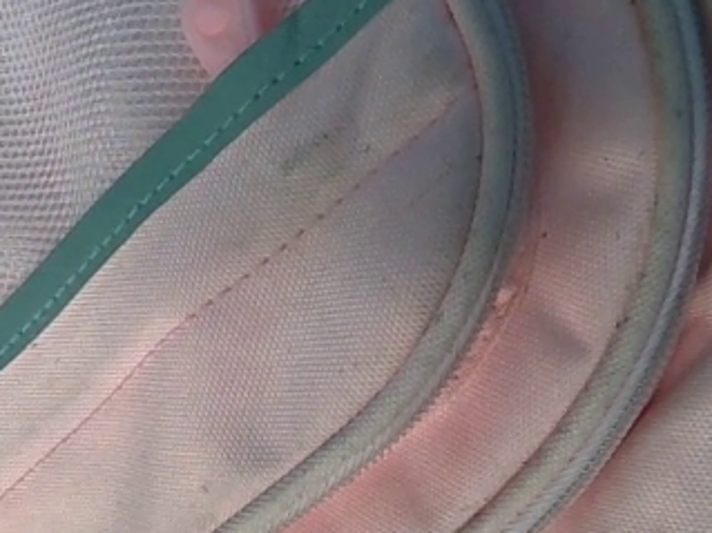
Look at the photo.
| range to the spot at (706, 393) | 13.9 centimeters |
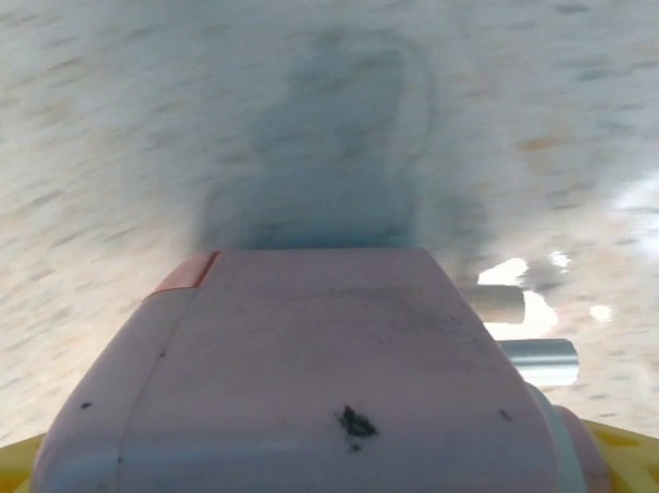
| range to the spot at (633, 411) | 14.4 centimeters |
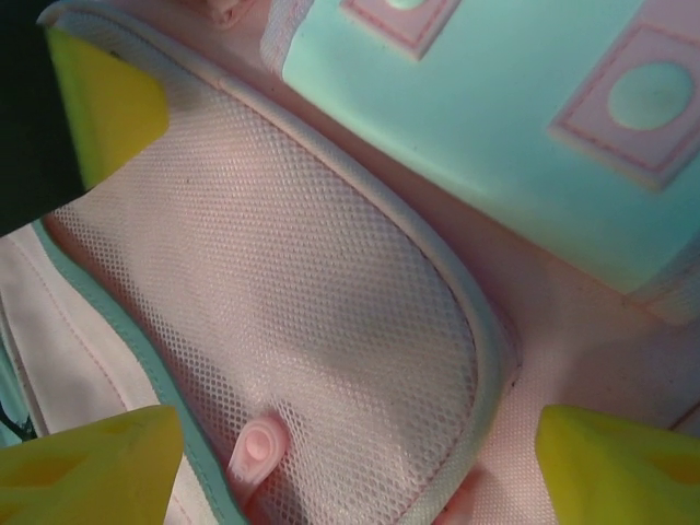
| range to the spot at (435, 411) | 9.9 centimeters |
